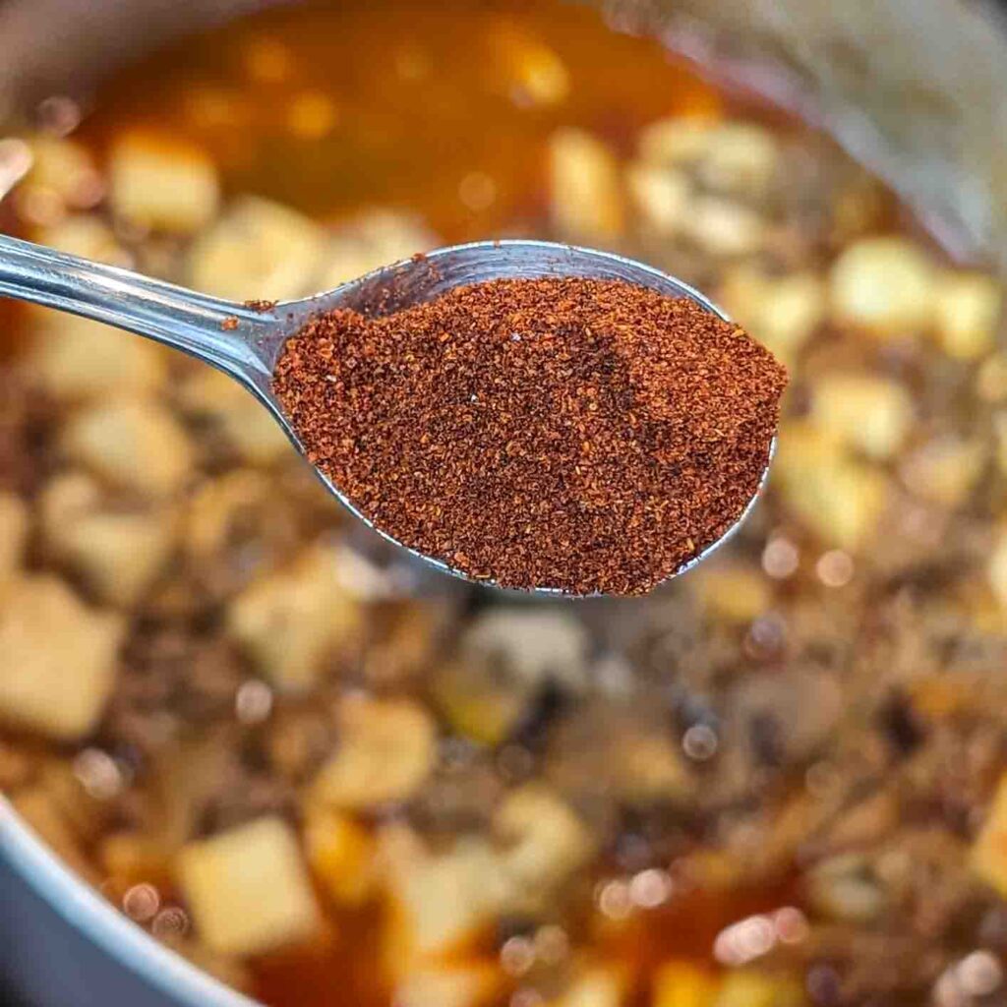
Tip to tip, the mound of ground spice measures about 0.049 m.
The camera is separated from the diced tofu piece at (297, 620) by 0.231 m.
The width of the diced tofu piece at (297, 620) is 0.015 m.
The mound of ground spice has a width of 0.030 m.
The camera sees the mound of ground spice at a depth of 0.182 m.
